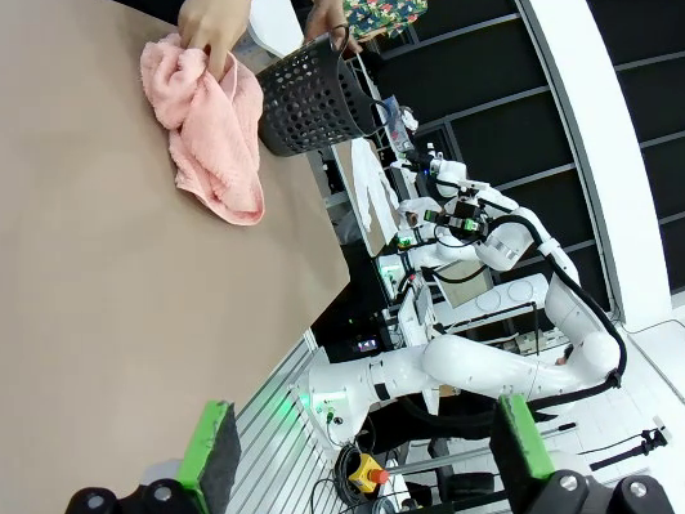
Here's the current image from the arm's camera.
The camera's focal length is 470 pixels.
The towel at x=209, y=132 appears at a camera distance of six hundred millimetres.
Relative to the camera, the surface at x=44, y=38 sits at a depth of four hundred one millimetres.
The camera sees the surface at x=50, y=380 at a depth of three hundred twenty-five millimetres.
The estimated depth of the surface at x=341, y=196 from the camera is two thousand forty-one millimetres.
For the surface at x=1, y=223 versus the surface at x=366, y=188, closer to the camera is the surface at x=1, y=223.
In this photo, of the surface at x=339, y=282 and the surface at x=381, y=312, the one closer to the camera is the surface at x=339, y=282.
